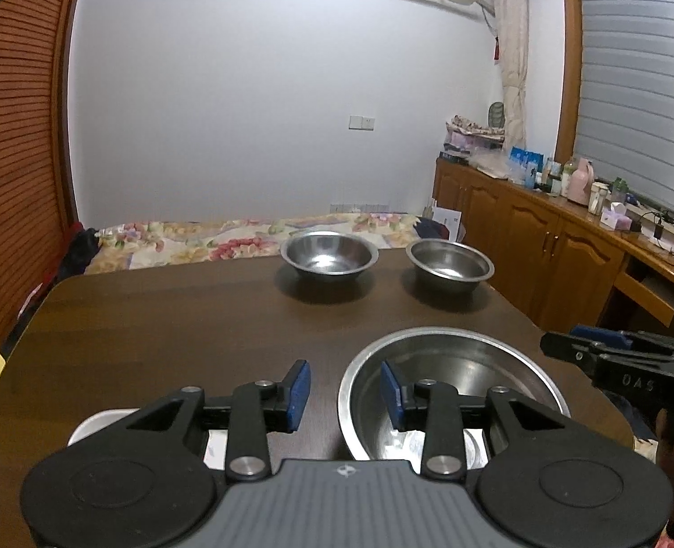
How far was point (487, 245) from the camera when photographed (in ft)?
5.72

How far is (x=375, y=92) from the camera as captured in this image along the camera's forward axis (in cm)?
189.5

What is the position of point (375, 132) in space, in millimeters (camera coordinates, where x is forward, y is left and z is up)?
(2017, -241, 922)

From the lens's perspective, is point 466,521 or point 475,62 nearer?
point 466,521

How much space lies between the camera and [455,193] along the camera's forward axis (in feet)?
6.61

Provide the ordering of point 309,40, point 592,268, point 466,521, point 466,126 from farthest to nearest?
point 466,126 → point 309,40 → point 592,268 → point 466,521

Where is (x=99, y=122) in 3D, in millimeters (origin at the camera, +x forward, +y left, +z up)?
(1517, 1483, 961)

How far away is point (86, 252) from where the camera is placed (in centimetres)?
91.3

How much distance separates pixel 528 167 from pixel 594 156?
1.422 ft

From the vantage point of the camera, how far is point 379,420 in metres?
0.24

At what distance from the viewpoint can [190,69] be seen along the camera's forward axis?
5.105 ft

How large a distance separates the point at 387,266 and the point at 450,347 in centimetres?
24.0

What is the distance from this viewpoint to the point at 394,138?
206.1 cm

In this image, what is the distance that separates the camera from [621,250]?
904 mm

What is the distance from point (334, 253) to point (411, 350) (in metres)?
0.25

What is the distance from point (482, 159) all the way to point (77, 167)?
99.99 inches

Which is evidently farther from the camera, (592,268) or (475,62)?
(475,62)

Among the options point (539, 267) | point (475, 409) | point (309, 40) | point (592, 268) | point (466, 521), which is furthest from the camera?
point (309, 40)

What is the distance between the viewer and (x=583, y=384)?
283 mm

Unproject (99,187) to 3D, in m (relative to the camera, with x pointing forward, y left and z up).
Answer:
(1.698, 1.541, 0.575)

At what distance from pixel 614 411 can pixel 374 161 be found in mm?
2070

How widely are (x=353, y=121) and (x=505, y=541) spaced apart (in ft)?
7.12

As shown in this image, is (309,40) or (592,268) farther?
(309,40)
